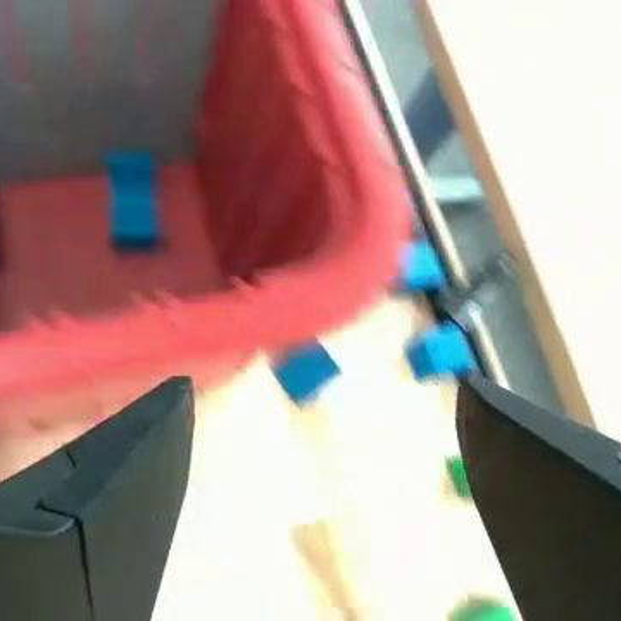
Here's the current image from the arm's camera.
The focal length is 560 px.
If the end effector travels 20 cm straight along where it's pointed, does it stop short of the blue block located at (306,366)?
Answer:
yes
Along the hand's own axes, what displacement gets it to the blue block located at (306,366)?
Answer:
right by 0.2 cm / down by 10.9 cm / forward by 24.0 cm
